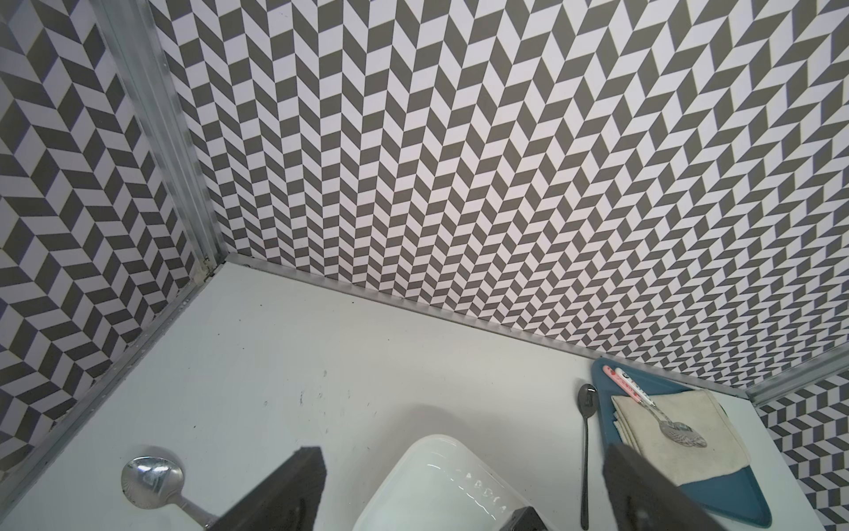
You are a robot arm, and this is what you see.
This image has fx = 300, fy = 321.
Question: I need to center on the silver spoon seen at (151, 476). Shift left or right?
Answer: Confirmed: left.

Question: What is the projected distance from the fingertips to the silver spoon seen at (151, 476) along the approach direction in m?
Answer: Approximately 0.126 m.

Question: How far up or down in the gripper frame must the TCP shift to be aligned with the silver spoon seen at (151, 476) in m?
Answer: Target offset 0.221 m down.

